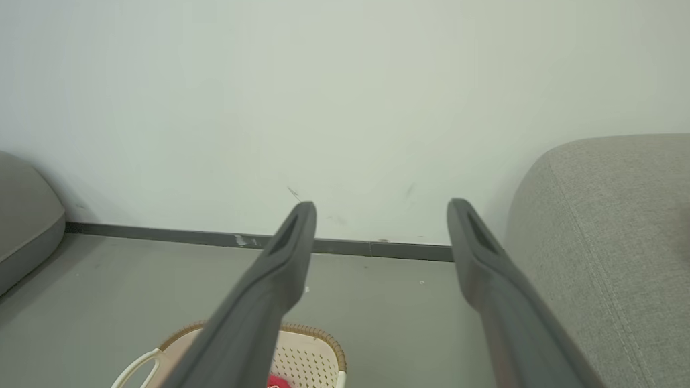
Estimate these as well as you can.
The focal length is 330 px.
What distance is the point at column 442, row 165 from the camera at (cm)?
Around 59.6 cm.
Need the closer of the point at column 125, row 149 and the basket at column 312, row 364 to the camera.
I'd say the basket at column 312, row 364.
Please report the distance between the lens and the point at column 54, row 311. Give it in cm.
Maybe 80.1 cm.
Using depth, how far is the point at column 19, row 287 from the basket at column 312, row 364 (cm)?
~91.7 cm
Relative to the camera, is the point at column 595, row 27 farther off than the point at column 638, row 317? Answer yes or no.
yes
